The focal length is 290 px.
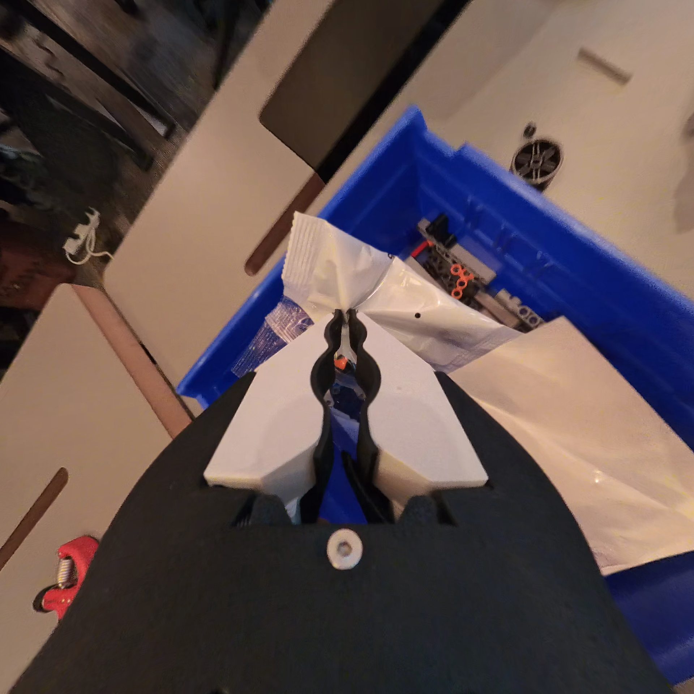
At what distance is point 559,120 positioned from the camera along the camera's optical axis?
0.688 feet

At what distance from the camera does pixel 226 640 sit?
0.040m

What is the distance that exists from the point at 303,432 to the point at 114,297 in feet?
1.334

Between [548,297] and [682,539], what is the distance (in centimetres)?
13.4

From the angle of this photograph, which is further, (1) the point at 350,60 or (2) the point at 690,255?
(1) the point at 350,60

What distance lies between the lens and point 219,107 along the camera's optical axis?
12.31 inches

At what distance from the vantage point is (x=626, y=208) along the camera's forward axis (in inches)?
7.73

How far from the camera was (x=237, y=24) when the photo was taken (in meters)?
1.180

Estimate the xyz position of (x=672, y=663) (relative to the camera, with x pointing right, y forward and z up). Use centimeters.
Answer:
(16.2, 14.5, -15.8)

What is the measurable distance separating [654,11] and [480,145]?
0.406 feet

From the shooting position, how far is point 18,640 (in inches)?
14.20

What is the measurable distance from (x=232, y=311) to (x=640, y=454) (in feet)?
1.047

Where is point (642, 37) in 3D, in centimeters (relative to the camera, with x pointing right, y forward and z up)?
(19.8, 19.5, 20.7)

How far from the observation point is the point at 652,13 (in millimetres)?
193

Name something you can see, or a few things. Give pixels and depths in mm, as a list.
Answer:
- orange connector (461, 279): 213 mm
- blue bin (563, 240): 129 mm
- dark spoked wheel (537, 159): 199 mm
- white sheet (563, 432): 153 mm

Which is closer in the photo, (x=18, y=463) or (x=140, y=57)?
(x=18, y=463)

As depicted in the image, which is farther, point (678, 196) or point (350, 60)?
point (350, 60)

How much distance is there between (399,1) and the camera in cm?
24.9
